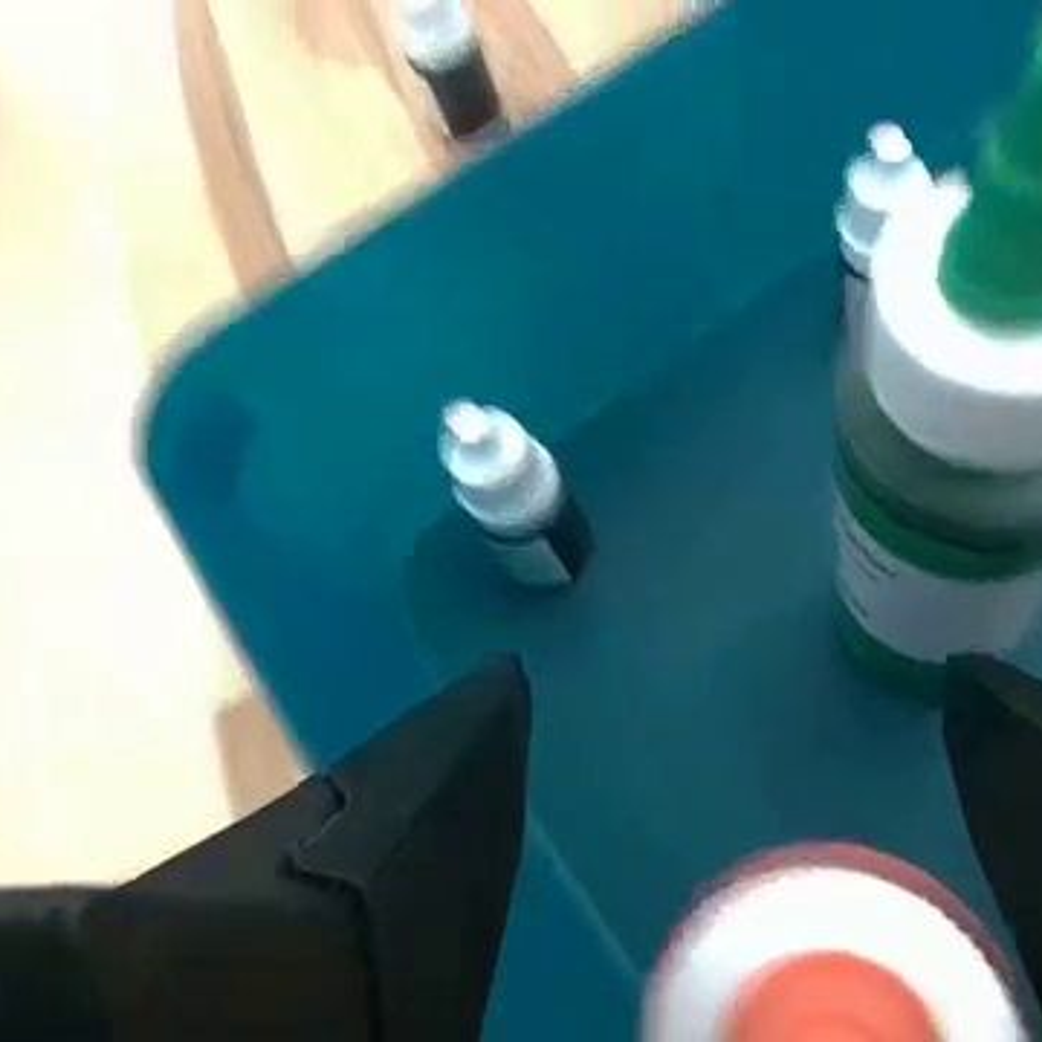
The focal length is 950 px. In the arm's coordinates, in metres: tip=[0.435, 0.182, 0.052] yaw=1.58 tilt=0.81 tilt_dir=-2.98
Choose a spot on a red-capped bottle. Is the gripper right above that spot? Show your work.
Red-capped bottle: pixel (823, 950)
Spot straight below the gripper: (763, 784)
Offset right in the image ≈ 0.007 m
Offset up in the image ≈ -0.028 m
Image right, in the arm's axes = (cos(yaw), sin(yaw)) = (cos(1.58), sin(1.58)) = (-0.009, 1.000)
Image up, in the arm's axes = (-sin(yaw), cos(yaw)) = (-1.000, -0.009)
Move = offset right × image right + offset up × image up = 0.007 × (-0.009, 1.000) + (-0.028) × (-1.000, -0.009) = (0.028, 0.007) m
Goal = tip + move = (0.435, 0.182) + (0.028, 0.007) = (0.463, 0.189) m
Distance to move = √(0.028² + 0.007²) = 0.029 m
Lined up (within 0.02 m)? 0.029 ≥ 0.02, so no
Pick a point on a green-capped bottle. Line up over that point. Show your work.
Green-capped bottle: pixel (988, 429)
Spot straight below the gripper: (763, 784)
Offset right in the image ≈ 0.026 m
Offset up in the image ≈ 0.018 m
Image right, in the arm's axes = (cos(yaw), sin(yaw)) = (cos(1.58), sin(1.58)) = (-0.009, 1.000)
Image up, in the arm's axes = (-sin(yaw), cos(yaw)) = (-1.000, -0.009)
Move = offset right × image right + offset up × image up = 0.026 × (-0.009, 1.000) + 0.018 × (-1.000, -0.009) = (-0.018, 0.026) m
Goal = tip + move = (0.435, 0.182) + (-0.018, 0.026) = (0.417, 0.208) m
Distance to move = √((-0.018)² + 0.026²) = 0.032 m
Lined up before the move (within 0.02 m)? 0.032 ≥ 0.02, so no
